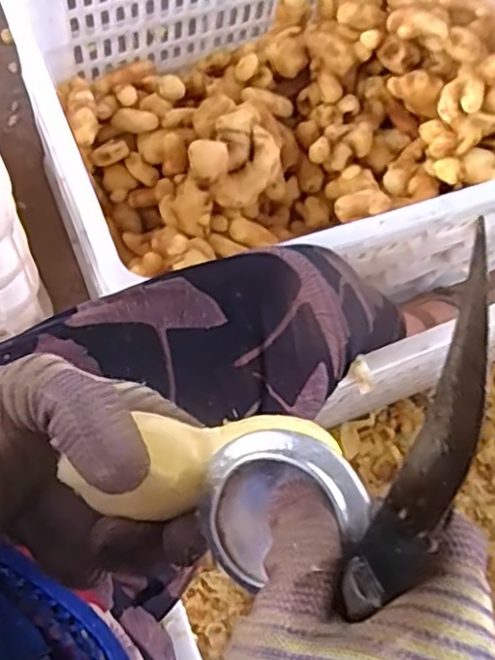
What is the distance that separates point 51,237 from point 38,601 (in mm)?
590

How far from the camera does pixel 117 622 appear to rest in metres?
0.329

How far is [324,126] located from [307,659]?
26.13 inches

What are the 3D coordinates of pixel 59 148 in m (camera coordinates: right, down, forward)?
(-0.186, -0.175, 0.658)

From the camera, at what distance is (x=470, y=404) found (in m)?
0.168

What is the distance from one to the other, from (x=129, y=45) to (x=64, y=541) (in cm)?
62.8

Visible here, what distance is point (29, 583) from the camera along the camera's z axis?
0.308 meters

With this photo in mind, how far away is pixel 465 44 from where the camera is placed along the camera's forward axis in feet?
2.341

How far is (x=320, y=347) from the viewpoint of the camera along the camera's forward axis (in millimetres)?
435

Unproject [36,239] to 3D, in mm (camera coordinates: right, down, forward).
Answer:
(-265, -110, 831)

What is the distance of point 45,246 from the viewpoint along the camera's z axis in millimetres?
826

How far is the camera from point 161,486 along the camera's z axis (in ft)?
0.791

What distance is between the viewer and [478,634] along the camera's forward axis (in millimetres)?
190

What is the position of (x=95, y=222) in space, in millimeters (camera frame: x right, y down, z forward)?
(-155, -106, 676)

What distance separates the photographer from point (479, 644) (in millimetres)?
190

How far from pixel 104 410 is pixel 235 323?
0.629ft

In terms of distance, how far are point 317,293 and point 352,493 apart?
0.226 metres

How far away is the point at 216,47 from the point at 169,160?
176 millimetres
